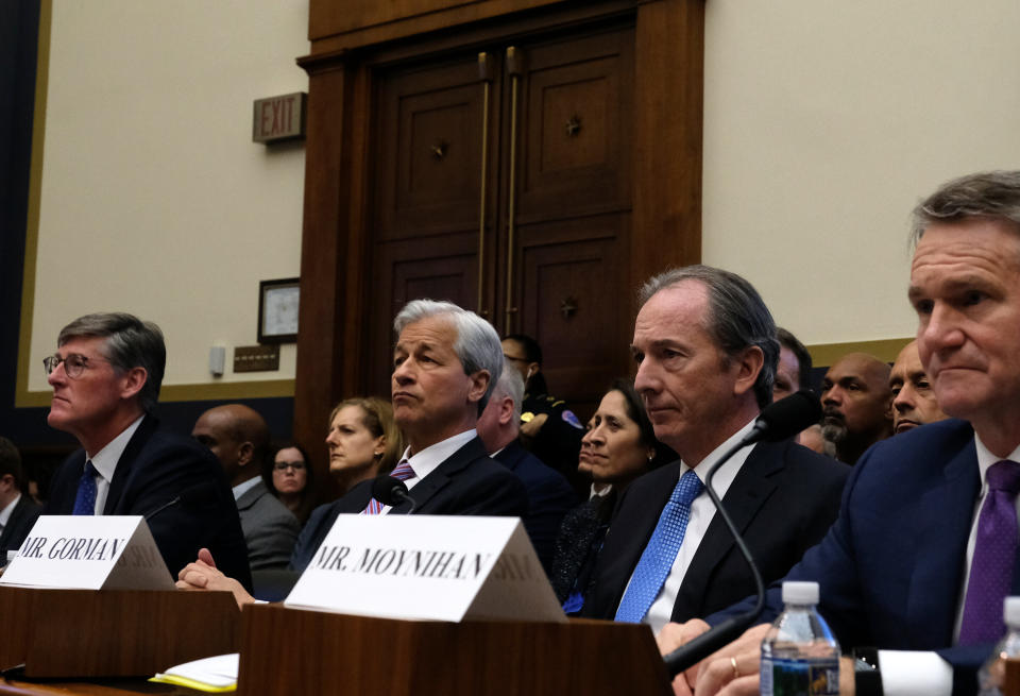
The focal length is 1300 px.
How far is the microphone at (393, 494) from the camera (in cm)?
237.3
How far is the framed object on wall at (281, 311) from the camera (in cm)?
665.6
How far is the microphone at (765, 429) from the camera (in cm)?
166.1
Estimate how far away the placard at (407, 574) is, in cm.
142.8
